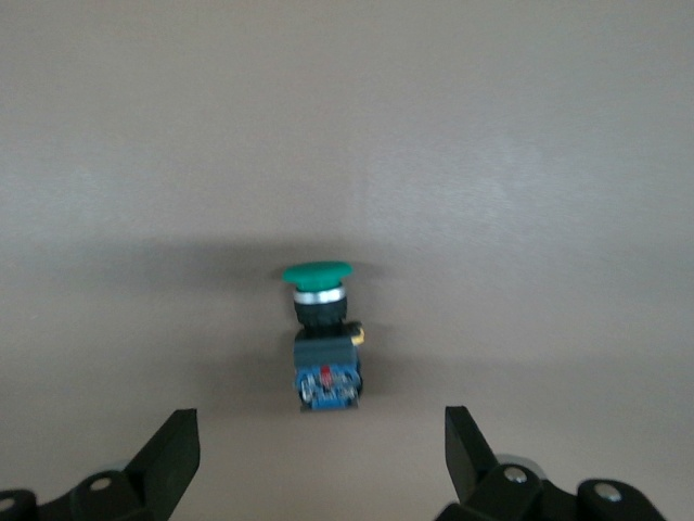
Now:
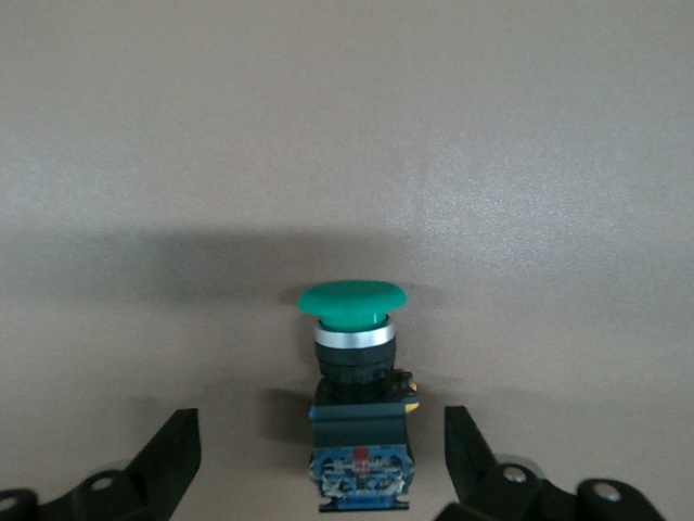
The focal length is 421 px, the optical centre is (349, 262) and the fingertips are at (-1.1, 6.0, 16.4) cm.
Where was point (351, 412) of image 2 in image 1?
[317, 344]
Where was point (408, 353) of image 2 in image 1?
[359, 309]
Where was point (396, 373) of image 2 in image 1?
[350, 323]
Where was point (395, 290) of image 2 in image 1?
[345, 265]
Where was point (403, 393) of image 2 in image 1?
[352, 332]
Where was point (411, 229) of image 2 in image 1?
[358, 225]
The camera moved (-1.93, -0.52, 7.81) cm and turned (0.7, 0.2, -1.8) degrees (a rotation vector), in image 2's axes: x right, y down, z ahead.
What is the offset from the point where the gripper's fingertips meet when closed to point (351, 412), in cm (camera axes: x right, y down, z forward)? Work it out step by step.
Same point in image 1: (317, 344)
Lens distortion: small
With the camera's turn undone = (317, 344) rotated by (-0.7, -0.2, 1.8) degrees = (313, 348)
Parallax in y = 348 - 412 = -64 px
Pixels from centre = 348 - 262 = 86 px
Depth = (focal length · move down - pixels from centre · move ahead) / parallax = (421 · (-0.52) - 86 · 7.81) / (-64) = (-218.92 - 671.66) / (-64) = -890.58 / (-64) = 13.9 cm
Right of the camera = (x - centre x) · depth / focal length = (351 - 349) · 13.9 / 421 = 0.1 cm
Down from the camera = (y - centre y) · depth / focal length = (412 - 262) · 13.9 / 421 = 5.0 cm
Offset = (right, down, depth) - fingertips = (0.1, 5.0, 13.9) - (-1.1, 6.0, 16.4) = (1.2, -1.0, -2.5) cm
Would the fingertips close on that exact spot? maybe
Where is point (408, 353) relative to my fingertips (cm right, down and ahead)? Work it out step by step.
Same point in image 1: (359, 309)
Lens distortion: small
With the camera's turn undone = (359, 309) rotated by (-0.7, -0.2, 1.8) degrees = (356, 314)
Parallax in x = 356 - 408 = -52 px
Pixels from centre = 356 - 349 = 7 px
Depth = (focal length · move right - pixels from centre · move ahead) / parallax = (421 · (-1.93) - 7 · 7.81) / (-52) = (-812.53 - 54.67) / (-52) = -867.2 / (-52) = 16.7 cm
Right of the camera = (x - centre x) · depth / focal length = (408 - 349) · 16.7 / 421 = 2.3 cm
Down from the camera = (y - centre y) · depth / focal length = (353 - 262) · 16.7 / 421 = 3.6 cm
Offset = (right, down, depth) - fingertips = (2.3, 3.6, 16.7) - (-1.1, 6.0, 16.4) = (3.4, -2.4, 0.3) cm
Would the fingertips close on that exact spot? no
